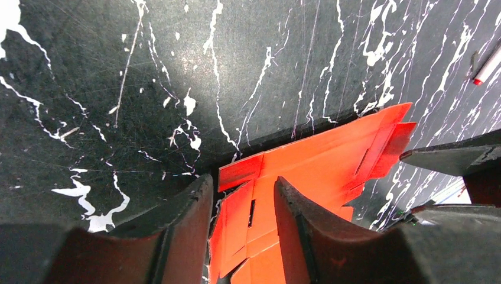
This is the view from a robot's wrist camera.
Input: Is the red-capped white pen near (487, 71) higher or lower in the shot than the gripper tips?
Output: Higher
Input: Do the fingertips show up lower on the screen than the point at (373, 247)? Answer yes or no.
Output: No
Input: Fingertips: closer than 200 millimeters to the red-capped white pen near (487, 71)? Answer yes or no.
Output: No
